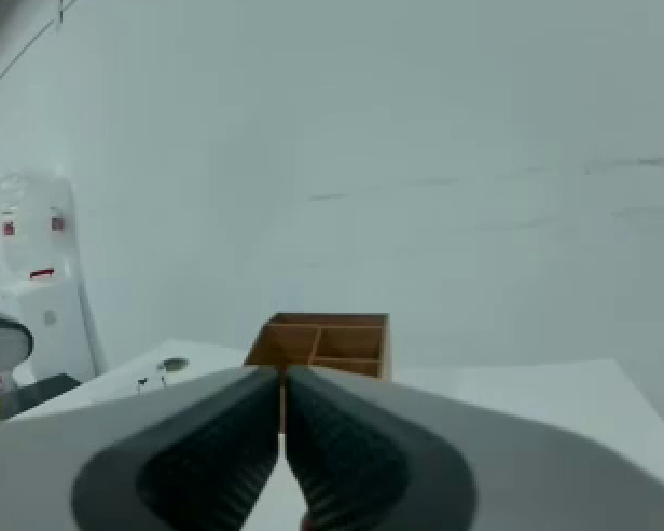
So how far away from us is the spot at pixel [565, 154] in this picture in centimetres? 58.8
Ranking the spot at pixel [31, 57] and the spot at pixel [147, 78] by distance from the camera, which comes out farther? spot at pixel [31, 57]
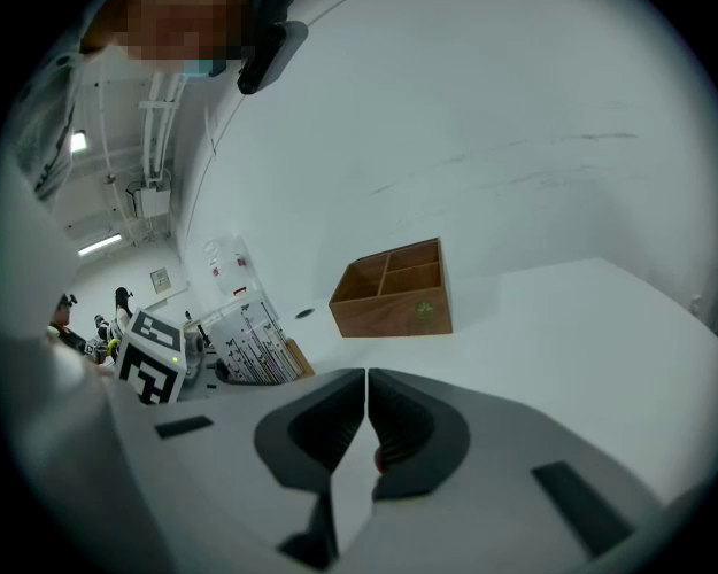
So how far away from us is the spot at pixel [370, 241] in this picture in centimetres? 67.1
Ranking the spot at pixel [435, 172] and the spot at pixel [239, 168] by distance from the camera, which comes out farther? spot at pixel [239, 168]
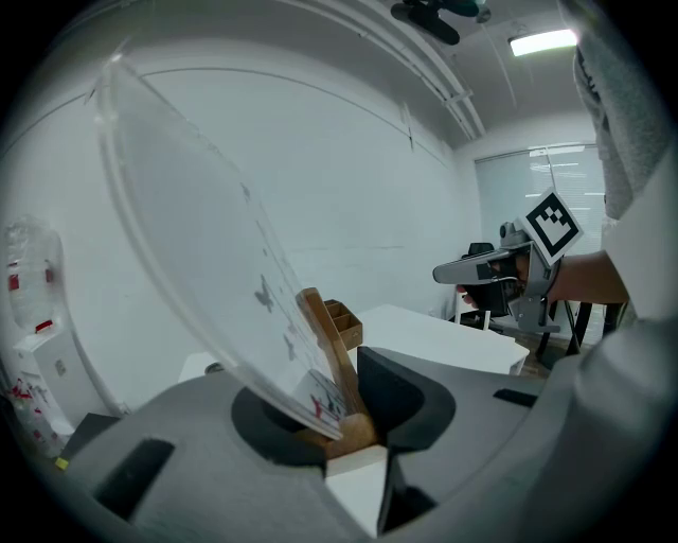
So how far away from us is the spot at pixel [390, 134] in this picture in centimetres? 108.4
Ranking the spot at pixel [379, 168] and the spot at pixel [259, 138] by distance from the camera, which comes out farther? spot at pixel [379, 168]
